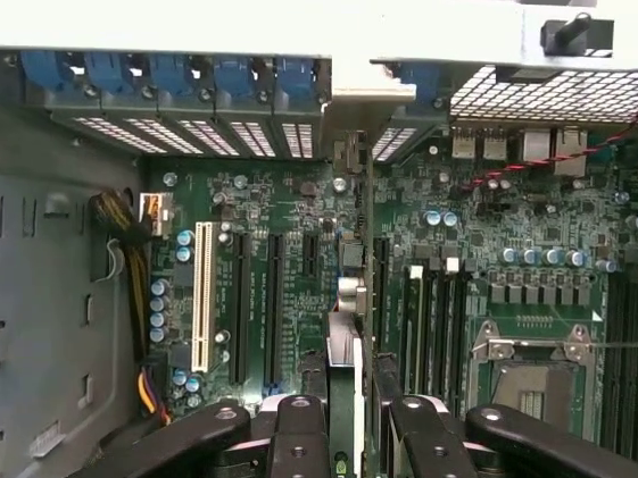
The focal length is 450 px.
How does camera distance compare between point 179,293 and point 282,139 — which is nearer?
point 282,139

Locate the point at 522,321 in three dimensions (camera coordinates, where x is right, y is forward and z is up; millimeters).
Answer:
(122, 267, -50)

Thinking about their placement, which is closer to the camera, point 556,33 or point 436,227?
point 556,33

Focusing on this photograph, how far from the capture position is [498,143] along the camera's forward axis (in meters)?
0.249

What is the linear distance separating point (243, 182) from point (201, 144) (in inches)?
1.81

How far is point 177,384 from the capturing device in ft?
0.851

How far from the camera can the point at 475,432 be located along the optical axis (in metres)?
0.097

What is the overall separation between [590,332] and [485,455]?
0.217 meters

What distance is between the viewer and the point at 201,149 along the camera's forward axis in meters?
0.238

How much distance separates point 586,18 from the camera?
10.7 centimetres

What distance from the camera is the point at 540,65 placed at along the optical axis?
118 millimetres

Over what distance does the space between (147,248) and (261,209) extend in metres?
0.070

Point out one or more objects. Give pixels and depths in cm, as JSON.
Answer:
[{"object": "CPU socket", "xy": [528, 368], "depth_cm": 26.6}, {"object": "gpu", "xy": [345, 355], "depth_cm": 14.1}, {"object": "green motherboard", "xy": [289, 221], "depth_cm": 26.6}]

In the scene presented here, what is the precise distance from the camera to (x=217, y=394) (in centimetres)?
26.7

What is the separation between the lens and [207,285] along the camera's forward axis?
0.254m

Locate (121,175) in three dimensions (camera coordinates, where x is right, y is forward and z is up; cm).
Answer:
(-10.5, 23.7, 3.4)

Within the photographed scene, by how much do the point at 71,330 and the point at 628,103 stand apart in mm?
260

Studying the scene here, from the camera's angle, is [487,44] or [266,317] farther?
[266,317]
